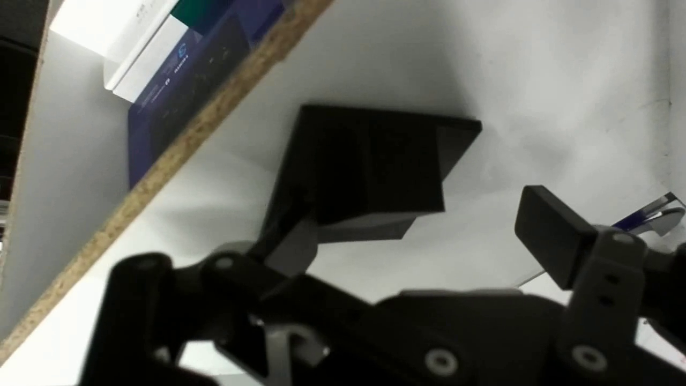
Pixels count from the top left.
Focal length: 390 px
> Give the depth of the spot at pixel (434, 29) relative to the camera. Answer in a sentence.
The depth of the spot at pixel (434, 29) is 11.8 cm.
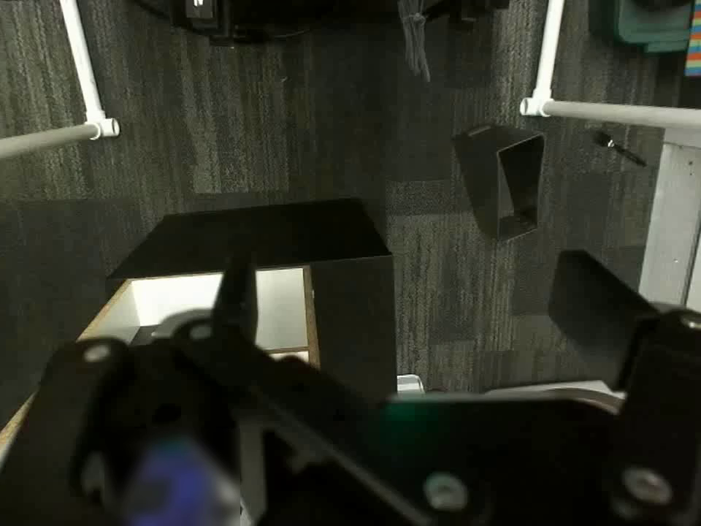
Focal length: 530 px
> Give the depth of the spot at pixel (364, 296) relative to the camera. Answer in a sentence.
The depth of the spot at pixel (364, 296) is 69.8 cm.
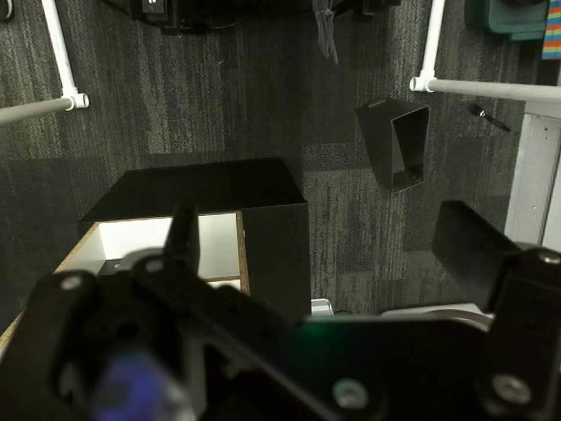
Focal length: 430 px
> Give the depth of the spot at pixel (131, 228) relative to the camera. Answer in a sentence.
The depth of the spot at pixel (131, 228) is 65.5 cm.
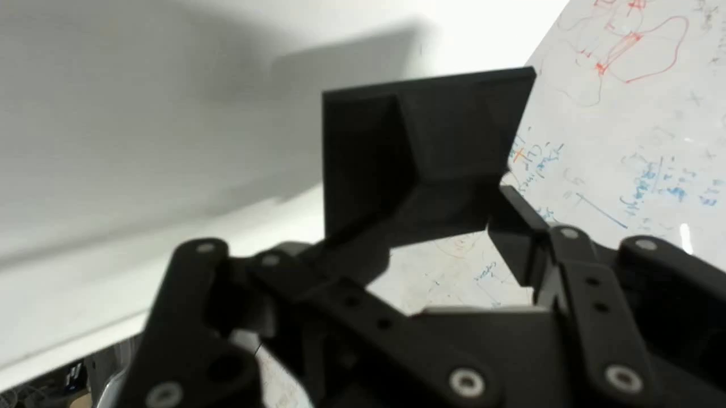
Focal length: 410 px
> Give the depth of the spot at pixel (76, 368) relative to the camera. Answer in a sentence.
The depth of the spot at pixel (76, 368) is 168.4 cm.
